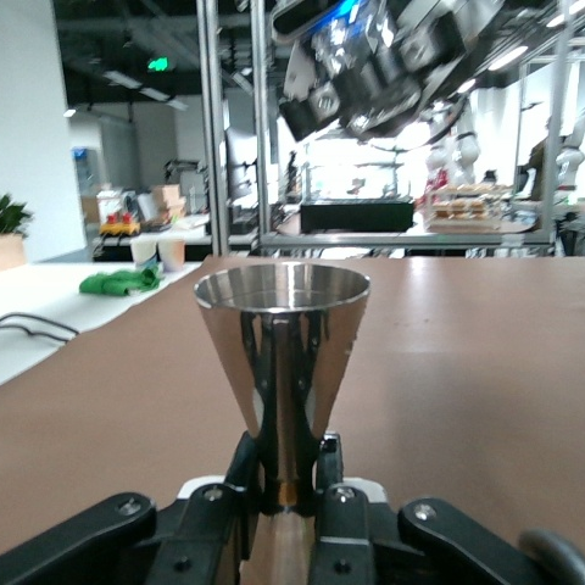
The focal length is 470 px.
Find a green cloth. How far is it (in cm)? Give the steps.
Location: (122, 283)
Edge pixels: (79, 286), (160, 279)
Apparent span = sqrt((160 - 79)^2 + (286 - 279)^2) = 81 px
True span ≈ 17.0 cm
Distance from the camera = focal length * true span / apparent span = 470 * 17.0 / 81 = 98.6 cm
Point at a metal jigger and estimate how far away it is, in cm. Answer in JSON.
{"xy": [282, 322], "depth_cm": 10.4}
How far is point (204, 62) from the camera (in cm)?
122.3
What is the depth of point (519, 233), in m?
1.936
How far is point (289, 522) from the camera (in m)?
0.134
